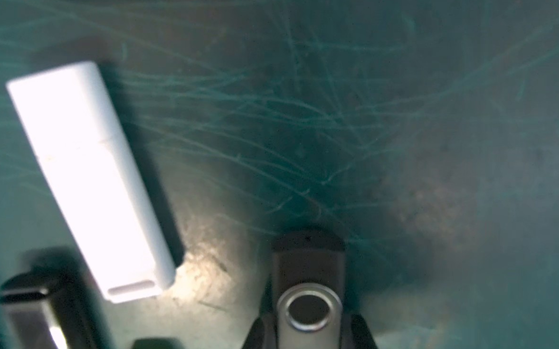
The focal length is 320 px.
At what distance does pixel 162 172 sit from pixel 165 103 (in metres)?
0.017

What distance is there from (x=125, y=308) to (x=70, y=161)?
45 mm

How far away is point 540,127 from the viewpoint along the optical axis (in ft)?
0.257

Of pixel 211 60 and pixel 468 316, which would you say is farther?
pixel 468 316

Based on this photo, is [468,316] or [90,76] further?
[468,316]

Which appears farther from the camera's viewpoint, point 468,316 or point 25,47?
point 468,316

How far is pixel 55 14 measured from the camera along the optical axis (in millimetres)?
74

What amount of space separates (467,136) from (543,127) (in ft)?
0.064

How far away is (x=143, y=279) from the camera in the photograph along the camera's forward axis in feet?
0.289

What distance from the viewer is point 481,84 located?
7.5 centimetres

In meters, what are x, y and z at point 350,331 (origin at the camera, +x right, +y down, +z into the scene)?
(0.019, 0.038, 0.084)

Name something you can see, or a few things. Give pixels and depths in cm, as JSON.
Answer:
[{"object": "white drive", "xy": [96, 179], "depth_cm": 8.1}, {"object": "black usb flash drive", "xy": [307, 264], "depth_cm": 8.3}]

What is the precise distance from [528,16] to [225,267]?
97 mm

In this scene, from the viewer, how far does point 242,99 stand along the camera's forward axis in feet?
0.258

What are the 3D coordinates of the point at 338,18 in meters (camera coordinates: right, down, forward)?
(0.014, -0.034, 0.072)

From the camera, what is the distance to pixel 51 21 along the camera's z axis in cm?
7.5

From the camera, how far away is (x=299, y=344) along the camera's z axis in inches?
3.34

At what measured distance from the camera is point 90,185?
0.266 ft
